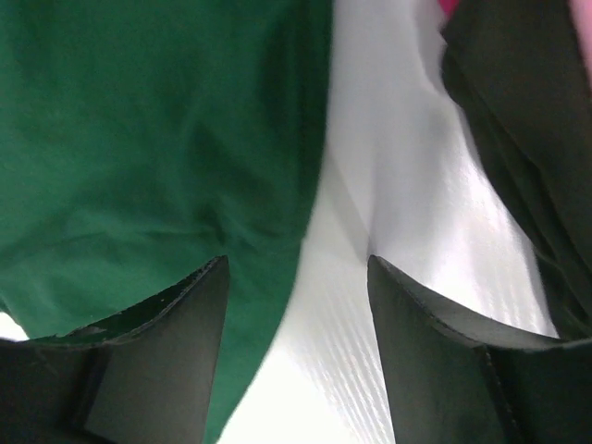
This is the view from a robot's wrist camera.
Input: From where the camera stands, is the point at column 524, row 168 or the point at column 351, row 367 closer? Answer in JSON.
Output: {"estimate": "point at column 524, row 168"}
Input: From where the camera stands, is the point at column 470, row 66 or the point at column 217, row 263 closer? Answer in JSON.
Output: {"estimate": "point at column 470, row 66"}
Input: From where the camera stands, is the point at column 270, row 391 or the point at column 355, row 312 closer? Answer in JSON.
Output: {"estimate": "point at column 355, row 312"}
Input: Quick check: how far is the point at column 355, row 312 from the point at column 217, row 263? [cm] Answer in JSON.
Output: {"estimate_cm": 7.3}
Input: What is the depth value of the point at column 564, row 117? [cm] Answer in JSON.
Output: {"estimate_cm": 10.9}
